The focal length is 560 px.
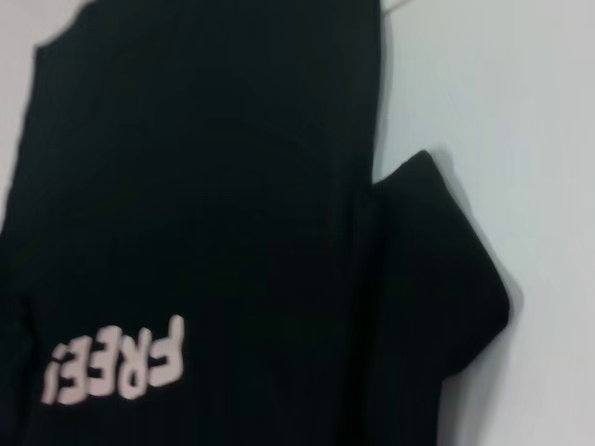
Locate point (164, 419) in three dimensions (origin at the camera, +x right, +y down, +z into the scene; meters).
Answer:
(-0.096, 0.134, 0.390)

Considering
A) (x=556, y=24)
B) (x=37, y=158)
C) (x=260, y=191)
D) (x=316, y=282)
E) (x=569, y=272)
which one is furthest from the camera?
(x=37, y=158)

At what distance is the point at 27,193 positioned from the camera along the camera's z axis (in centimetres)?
67.5

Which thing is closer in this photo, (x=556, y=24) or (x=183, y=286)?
(x=556, y=24)

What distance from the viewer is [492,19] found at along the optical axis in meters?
0.324

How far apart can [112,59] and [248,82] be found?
263mm

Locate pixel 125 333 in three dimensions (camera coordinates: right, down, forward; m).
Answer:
(-0.143, 0.087, 0.454)

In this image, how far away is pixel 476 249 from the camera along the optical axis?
0.283 meters

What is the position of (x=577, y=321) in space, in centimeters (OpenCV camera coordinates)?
(11.7, 4.1, 24.4)

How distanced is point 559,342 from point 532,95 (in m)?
0.126

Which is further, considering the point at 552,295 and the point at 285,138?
the point at 285,138

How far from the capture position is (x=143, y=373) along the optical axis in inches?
16.58

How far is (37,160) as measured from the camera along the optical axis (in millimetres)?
690

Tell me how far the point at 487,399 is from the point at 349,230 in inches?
4.89

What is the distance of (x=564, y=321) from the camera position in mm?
247

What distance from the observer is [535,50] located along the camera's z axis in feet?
0.982

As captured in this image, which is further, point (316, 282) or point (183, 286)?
point (183, 286)

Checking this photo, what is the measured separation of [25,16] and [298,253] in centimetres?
80.5

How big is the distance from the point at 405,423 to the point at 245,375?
0.116 meters

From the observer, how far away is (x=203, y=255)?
0.424m

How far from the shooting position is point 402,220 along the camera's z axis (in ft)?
1.035

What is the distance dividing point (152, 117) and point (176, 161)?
0.261 feet

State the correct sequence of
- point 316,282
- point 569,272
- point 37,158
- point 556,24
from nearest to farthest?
point 569,272 → point 556,24 → point 316,282 → point 37,158
